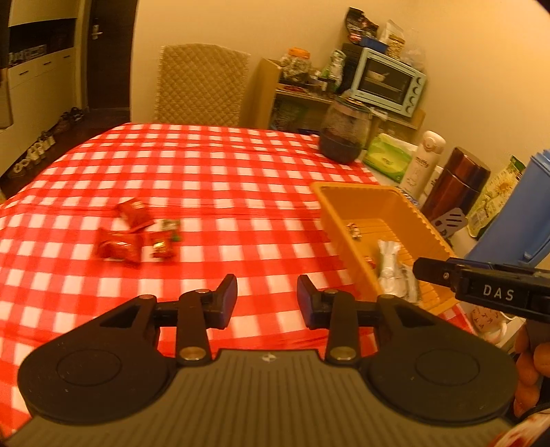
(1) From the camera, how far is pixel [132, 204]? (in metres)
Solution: Around 0.35 metres.
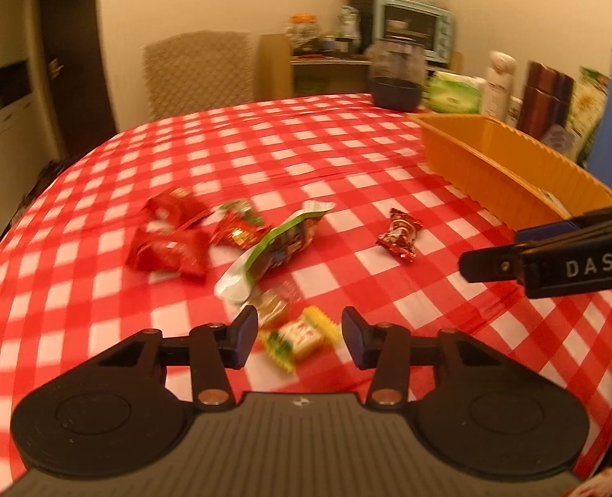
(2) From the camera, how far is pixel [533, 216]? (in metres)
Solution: Around 0.22 metres.
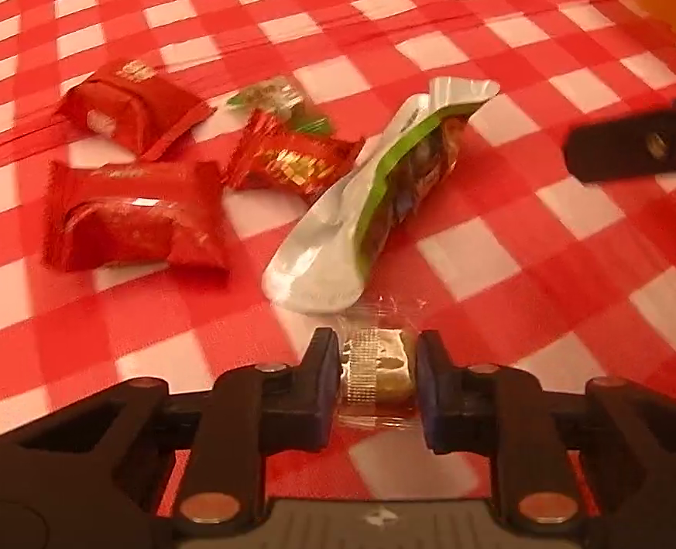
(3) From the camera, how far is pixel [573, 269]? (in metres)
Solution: Around 0.19 metres.
